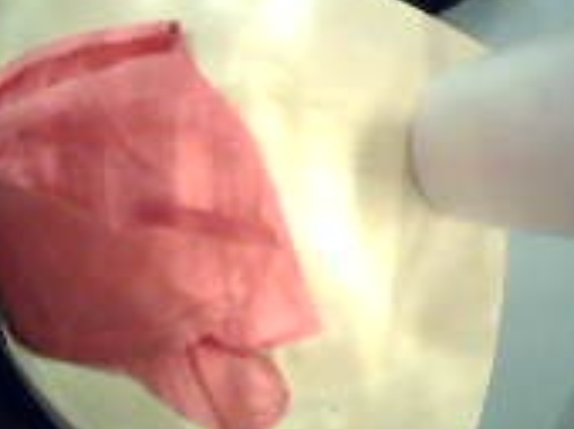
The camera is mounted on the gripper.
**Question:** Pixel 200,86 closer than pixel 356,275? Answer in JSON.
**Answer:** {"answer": true}

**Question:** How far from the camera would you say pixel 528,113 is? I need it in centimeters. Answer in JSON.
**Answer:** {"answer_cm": 8.8}

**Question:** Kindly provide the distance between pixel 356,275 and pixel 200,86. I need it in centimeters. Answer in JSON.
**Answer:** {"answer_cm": 18.5}

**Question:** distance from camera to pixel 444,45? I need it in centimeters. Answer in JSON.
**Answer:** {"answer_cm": 19.7}

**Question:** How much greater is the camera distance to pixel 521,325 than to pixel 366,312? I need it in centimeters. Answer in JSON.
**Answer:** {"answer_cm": 37.0}

